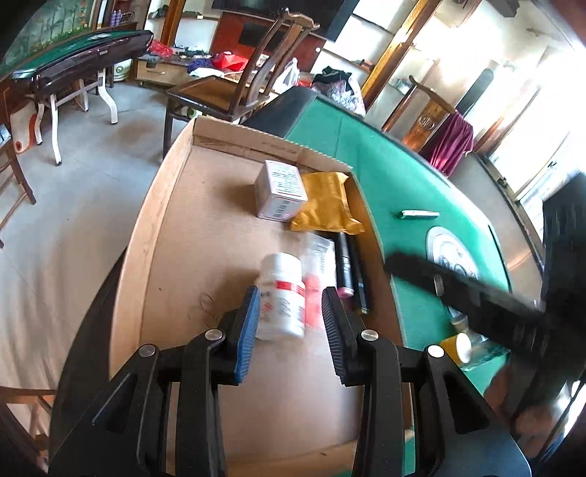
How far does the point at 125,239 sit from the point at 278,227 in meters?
1.00

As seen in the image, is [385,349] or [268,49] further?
[268,49]

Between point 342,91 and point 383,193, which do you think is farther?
point 342,91

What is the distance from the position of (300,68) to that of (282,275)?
7.359ft

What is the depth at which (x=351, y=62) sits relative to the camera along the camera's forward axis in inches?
61.16

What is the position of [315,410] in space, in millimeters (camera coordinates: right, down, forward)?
(19, 130, 135)

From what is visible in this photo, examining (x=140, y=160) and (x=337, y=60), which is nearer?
(x=140, y=160)

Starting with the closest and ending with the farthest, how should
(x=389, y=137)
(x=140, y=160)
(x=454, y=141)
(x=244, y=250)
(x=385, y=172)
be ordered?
1. (x=244, y=250)
2. (x=385, y=172)
3. (x=389, y=137)
4. (x=454, y=141)
5. (x=140, y=160)

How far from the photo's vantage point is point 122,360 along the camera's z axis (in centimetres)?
8.6

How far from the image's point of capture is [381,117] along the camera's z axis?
1.84 m

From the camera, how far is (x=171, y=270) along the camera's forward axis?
15.0 cm

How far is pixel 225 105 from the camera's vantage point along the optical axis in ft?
2.82

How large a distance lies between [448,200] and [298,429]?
2.141ft

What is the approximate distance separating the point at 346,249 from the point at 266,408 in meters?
0.16

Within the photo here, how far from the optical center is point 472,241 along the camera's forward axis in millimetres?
460

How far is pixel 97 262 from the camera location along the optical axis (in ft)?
2.42

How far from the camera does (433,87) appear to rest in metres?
1.37

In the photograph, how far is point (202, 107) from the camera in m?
0.82

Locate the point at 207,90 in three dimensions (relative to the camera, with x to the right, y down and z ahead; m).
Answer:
(-0.416, -0.749, 0.903)

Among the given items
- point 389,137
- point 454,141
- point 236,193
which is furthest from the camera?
point 454,141

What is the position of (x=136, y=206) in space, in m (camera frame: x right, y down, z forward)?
(-0.796, -0.175, 0.962)

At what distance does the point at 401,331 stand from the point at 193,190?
0.745 ft

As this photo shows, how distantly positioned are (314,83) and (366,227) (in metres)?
1.90
